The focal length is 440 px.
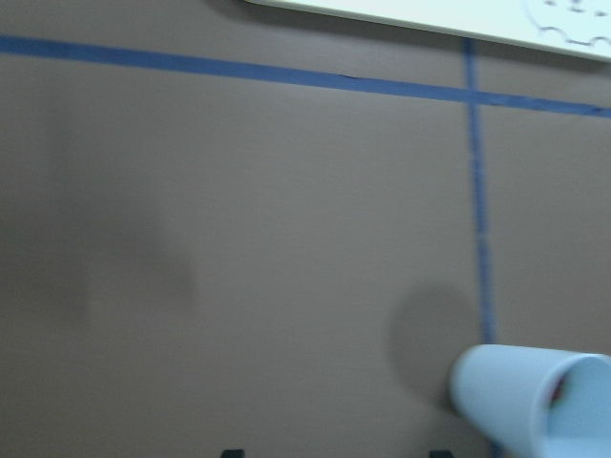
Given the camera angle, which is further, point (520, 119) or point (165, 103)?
point (520, 119)

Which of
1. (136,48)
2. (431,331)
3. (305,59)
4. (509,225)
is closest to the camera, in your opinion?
(136,48)

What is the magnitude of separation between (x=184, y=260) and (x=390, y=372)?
0.154 m

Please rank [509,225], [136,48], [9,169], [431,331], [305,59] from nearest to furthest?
[9,169] < [136,48] < [305,59] < [431,331] < [509,225]

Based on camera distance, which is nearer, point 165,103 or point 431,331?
point 165,103

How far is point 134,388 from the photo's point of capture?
24.4cm

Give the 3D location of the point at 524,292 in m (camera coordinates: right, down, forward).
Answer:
(0.166, 0.046, 0.337)

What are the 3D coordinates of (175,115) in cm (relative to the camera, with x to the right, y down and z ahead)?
(-7.5, -6.7, 25.6)

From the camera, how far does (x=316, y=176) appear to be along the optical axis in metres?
0.284

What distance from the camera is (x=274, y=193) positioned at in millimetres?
274

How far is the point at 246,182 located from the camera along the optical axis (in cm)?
26.9

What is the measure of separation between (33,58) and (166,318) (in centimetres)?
15.5

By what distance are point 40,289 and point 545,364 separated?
0.899 ft

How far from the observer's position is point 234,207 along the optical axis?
266 millimetres

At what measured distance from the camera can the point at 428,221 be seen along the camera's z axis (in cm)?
31.1

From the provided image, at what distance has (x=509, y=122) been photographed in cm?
33.8

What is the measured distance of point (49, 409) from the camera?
0.230 metres

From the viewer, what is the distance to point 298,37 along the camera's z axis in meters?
0.282

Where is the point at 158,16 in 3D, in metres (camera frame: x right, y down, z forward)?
(-0.084, -0.123, 0.254)

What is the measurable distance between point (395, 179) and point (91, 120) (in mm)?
190

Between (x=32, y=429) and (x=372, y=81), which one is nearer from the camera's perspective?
(x=32, y=429)

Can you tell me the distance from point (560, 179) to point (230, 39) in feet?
0.898

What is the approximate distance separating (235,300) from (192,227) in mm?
50
